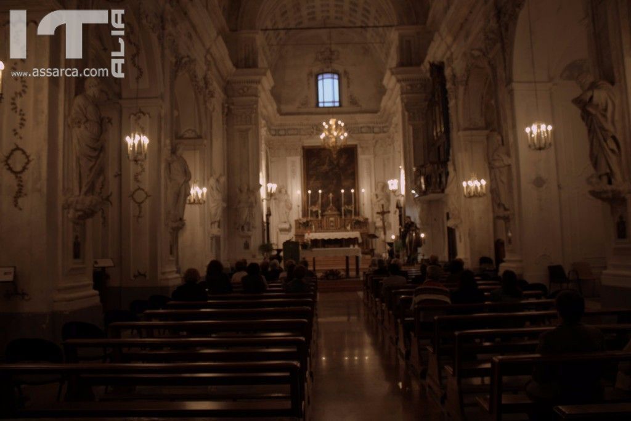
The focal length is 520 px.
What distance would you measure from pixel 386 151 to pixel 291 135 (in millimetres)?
5168

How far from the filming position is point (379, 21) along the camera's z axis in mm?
23531

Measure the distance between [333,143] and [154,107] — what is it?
40.0 feet

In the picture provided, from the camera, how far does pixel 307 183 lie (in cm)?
2783

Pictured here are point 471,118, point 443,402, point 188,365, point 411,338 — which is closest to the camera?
point 188,365

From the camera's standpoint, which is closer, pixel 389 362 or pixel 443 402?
pixel 443 402

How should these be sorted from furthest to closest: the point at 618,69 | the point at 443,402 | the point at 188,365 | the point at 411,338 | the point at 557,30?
the point at 557,30
the point at 618,69
the point at 411,338
the point at 443,402
the point at 188,365

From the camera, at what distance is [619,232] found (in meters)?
7.41

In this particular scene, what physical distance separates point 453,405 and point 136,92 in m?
9.16

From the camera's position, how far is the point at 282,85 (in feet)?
92.1

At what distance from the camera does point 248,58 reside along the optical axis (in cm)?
2055

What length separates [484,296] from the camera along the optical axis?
6105mm

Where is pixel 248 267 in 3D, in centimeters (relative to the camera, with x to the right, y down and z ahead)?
(-103, 87, 799)

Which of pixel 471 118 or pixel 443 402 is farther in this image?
pixel 471 118

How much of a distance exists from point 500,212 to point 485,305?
21.1ft

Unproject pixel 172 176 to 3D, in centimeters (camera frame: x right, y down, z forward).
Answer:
(-316, -75, 1143)

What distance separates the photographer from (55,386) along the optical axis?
549cm

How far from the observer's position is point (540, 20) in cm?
1045

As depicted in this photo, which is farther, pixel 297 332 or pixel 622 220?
pixel 622 220

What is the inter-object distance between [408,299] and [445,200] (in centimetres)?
1228

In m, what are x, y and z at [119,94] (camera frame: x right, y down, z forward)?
(-4.09, -2.41, 10.80)

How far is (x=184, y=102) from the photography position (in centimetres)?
1506

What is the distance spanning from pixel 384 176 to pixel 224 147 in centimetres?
1096
